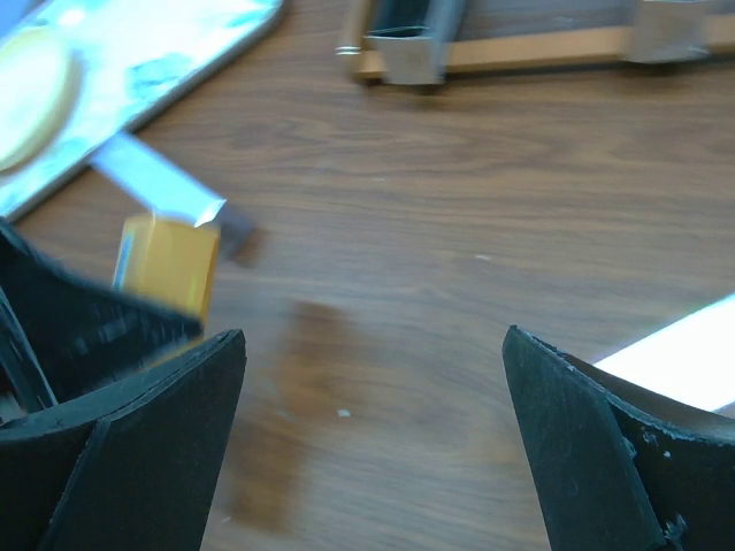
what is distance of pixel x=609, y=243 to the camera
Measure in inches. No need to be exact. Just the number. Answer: 11
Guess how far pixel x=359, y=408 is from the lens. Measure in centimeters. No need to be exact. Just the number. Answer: 30
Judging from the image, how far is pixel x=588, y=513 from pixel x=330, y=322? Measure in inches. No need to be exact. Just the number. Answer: 10
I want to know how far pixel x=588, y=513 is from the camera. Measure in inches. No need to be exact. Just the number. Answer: 4
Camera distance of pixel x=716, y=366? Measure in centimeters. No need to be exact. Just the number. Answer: 23
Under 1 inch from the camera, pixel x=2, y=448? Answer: No
